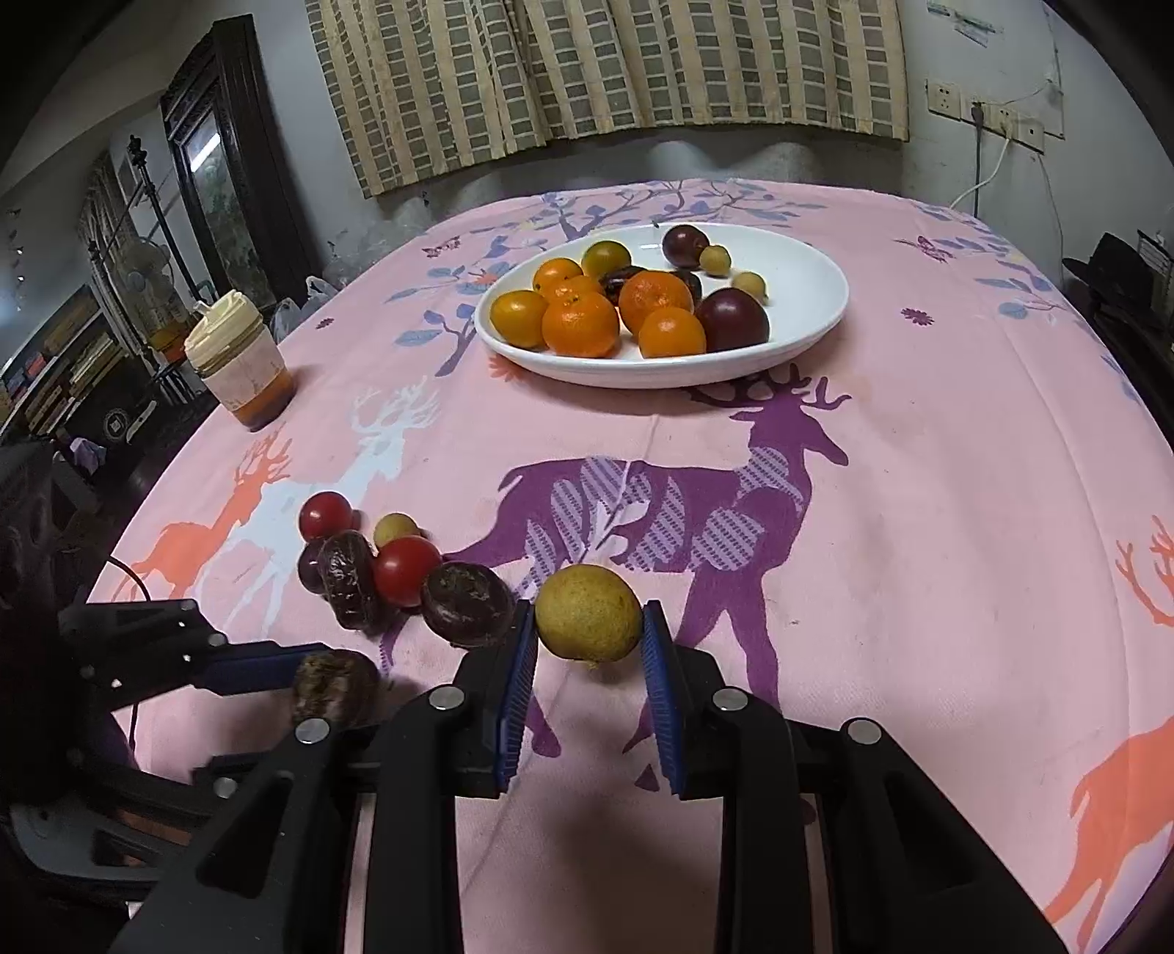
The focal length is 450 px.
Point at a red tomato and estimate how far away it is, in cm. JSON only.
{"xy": [405, 561], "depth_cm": 16.5}
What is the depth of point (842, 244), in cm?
33.9
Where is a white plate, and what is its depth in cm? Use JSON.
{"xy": [805, 282], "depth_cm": 26.7}
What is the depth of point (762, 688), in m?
0.13
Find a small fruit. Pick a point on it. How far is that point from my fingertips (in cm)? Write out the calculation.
Where the fingertips would meet: at (593, 624), depth ≈ 12.9 cm
Small fruit: at (585, 610), depth ≈ 10.9 cm
Forward = object depth - fingertip depth = 10.9 - 12.9 = -2.0 cm
Right of the fingertips ≈ -0.2 cm
Down from the fingertips ≈ -0.9 cm
Distance = √(forward² + right² + down²) = √((-2.0)² + (-0.2)² + (-0.9)²) = 2.2 cm
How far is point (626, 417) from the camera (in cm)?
22.7
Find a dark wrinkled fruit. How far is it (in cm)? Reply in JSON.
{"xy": [467, 601], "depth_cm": 15.2}
